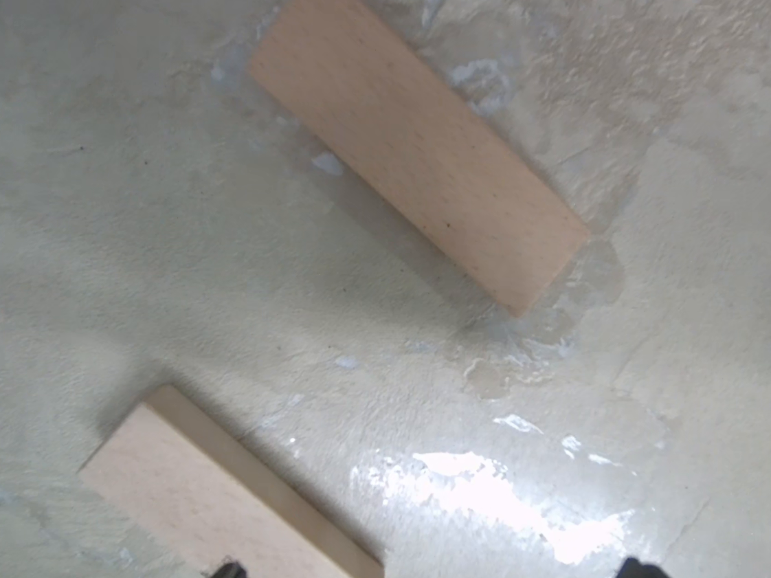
<question>Determine whether the wooden bar @ (x=336, y=64) is narrower than 4 centimeters.</question>
<answer>Yes</answer>
